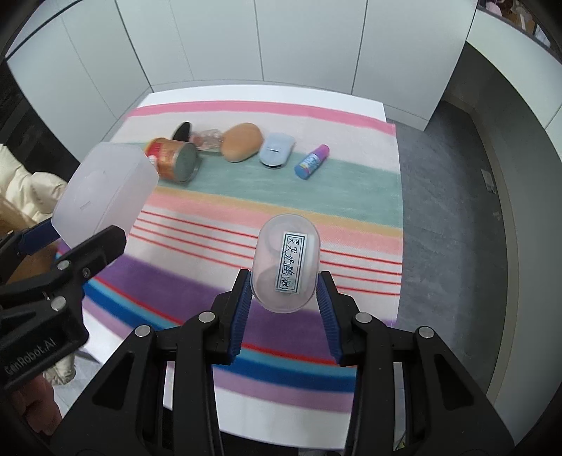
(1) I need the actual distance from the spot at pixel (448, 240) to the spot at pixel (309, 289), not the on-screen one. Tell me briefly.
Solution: 870 mm
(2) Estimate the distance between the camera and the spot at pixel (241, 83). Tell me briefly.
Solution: Looks like 1035 mm.
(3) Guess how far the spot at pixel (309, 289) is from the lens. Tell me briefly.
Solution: Depth: 116 mm.
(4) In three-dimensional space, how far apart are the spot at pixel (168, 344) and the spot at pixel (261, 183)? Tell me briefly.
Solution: Just about 226 mm.
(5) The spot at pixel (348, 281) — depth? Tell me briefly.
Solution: Approximately 215 mm.
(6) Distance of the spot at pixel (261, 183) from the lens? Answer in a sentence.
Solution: It's 268 mm away.
